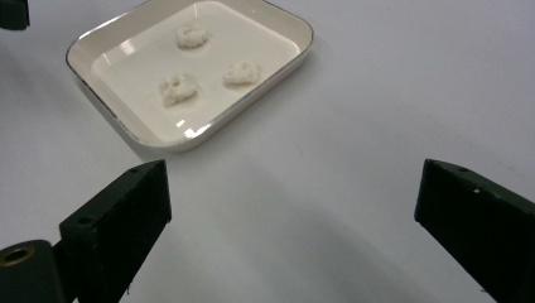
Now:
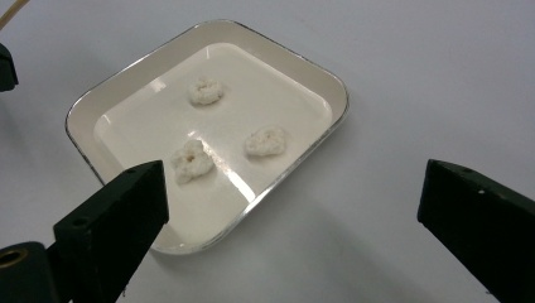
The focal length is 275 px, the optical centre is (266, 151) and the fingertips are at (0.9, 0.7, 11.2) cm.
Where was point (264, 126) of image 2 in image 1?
[241, 62]
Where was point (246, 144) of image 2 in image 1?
[225, 74]
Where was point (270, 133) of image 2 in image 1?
[246, 65]
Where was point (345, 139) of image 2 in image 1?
[311, 72]
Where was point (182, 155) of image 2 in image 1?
[168, 81]
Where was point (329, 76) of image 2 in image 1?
[297, 20]
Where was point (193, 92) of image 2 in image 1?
[180, 35]
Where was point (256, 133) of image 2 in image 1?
[234, 65]
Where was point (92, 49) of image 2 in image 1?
[91, 5]
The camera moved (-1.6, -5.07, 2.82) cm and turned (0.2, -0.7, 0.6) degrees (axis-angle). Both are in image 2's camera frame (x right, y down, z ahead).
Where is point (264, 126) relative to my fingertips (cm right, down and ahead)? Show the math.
Same point in image 1: (241, 62)
Lens distortion: small
With the camera's turn undone = (241, 62) rotated by (-0.2, 0.7, -0.6) degrees = (243, 63)
Shift in y = 63 − 126 = -63 px
Pixels from centre = 63 − 151 = -88 px
Depth = (focal length × move down − pixels from centre × move ahead) ÷ shift = (275 × (-5.07) − (-88) × 2.82) ÷ (-63) = (-1394.25 − (-248.16)) ÷ (-63) = -1146.09 ÷ (-63) = 18.2 cm
Right of the camera = (x − centre x) × depth ÷ focal length = (264 − 266) × 18.2 ÷ 275 = -0.1 cm
Down from the camera = (y − centre y) × depth ÷ focal length = (126 − 151) × 18.2 ÷ 275 = -1.7 cm
From the fingertips = (right, down, depth) − fingertips = (-0.1, -1.7, 18.2) − (0.9, 0.7, 11.2) = (-1.0, -2.4, 7.0) cm
Is that point where the fingertips would close? no
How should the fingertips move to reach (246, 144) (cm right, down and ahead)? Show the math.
Same point in image 1: (225, 74)
Lens distortion: small
With the camera's turn undone = (225, 74) rotated by (-0.2, 0.7, -0.6) degrees = (228, 76)
Shift in y = 76 − 144 = -68 px
Pixels from centre = 76 − 151 = -75 px
Depth = (focal length × move down − pixels from centre × move ahead) ÷ shift = (275 × (-5.07) − (-75) × 2.82) ÷ (-68) = (-1394.25 − (-211.5)) ÷ (-68) = -1182.75 ÷ (-68) = 17.4 cm
Right of the camera = (x − centre x) × depth ÷ focal length = (246 − 266) × 17.4 ÷ 275 = -1.3 cm
Down from the camera = (y − centre y) × depth ÷ focal length = (144 − 151) × 17.4 ÷ 275 = -0.4 cm
From the fingertips = (right, down, depth) − fingertips = (-1.3, -0.4, 17.4) − (0.9, 0.7, 11.2) = (-2.2, -1.1, 6.2) cm
Is that point where the fingertips would close? no
